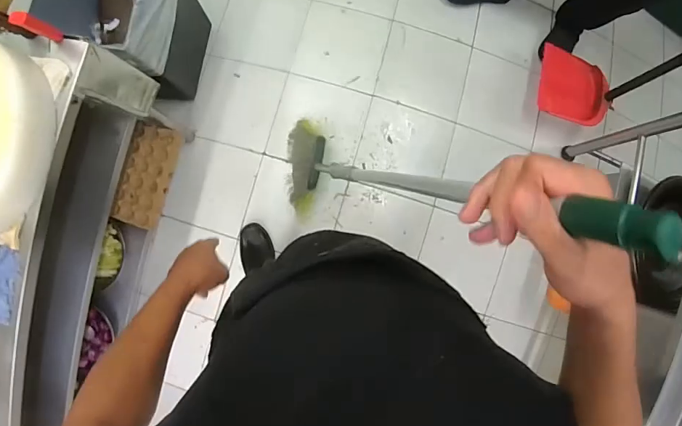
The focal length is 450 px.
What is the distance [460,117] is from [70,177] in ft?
4.174

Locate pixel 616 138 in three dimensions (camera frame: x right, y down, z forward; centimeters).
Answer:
(93.9, -25.7, 129.2)

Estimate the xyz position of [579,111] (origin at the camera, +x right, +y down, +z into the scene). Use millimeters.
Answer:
(857, -363, 1406)

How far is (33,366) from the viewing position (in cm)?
91.8

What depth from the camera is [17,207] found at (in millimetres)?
631

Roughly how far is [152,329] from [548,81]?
56.60 inches

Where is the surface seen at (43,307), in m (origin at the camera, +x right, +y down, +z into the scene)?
(-0.746, 0.235, 0.932)

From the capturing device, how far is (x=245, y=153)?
1519 millimetres

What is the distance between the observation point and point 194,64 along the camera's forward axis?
145.1 cm

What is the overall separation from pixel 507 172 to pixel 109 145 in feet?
3.255

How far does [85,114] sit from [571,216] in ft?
3.533

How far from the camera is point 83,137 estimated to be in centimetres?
95.5

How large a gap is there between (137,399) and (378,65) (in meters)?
1.376

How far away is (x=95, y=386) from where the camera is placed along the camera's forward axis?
0.412 meters

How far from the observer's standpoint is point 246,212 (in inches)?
59.64

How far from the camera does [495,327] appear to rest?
156.1cm

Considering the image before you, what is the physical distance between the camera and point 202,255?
25.91 inches

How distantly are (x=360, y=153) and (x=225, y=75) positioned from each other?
0.565 m
